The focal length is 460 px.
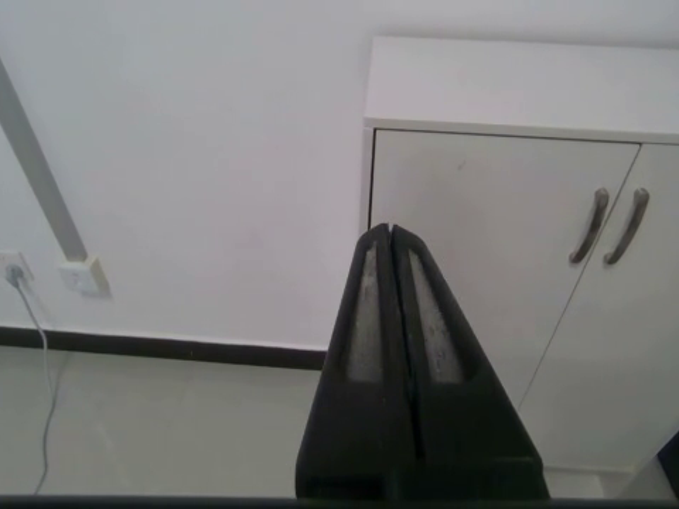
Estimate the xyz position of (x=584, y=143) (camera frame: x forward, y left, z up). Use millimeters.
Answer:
(401, -215, 97)

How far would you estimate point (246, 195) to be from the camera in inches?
31.16

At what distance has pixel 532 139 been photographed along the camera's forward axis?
401 mm

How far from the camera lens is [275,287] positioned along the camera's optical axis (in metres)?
0.93

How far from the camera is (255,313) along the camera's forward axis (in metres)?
0.98

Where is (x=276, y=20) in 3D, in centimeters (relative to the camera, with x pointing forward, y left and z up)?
(61.5, 8.2, 30.7)

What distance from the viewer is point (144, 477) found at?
90.7 cm

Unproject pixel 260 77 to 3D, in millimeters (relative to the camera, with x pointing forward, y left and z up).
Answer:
(663, 111, 251)

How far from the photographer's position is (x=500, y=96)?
1.457ft

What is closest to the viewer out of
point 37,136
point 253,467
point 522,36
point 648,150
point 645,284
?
point 648,150

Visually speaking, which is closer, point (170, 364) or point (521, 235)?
point (521, 235)

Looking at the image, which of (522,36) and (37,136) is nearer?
(522,36)

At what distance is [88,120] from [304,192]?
349mm

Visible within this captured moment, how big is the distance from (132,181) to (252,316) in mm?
359

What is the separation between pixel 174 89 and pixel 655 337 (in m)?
0.72

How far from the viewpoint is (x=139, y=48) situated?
65.2 centimetres

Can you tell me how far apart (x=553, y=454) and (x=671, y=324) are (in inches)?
13.35

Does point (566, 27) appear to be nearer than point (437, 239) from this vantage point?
No

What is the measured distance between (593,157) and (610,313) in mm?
217

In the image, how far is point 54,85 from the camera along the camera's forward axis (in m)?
0.69

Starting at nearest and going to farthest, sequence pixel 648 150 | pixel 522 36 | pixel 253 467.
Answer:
pixel 648 150, pixel 522 36, pixel 253 467

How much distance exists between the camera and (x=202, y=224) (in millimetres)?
838

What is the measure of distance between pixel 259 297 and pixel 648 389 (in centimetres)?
67.8
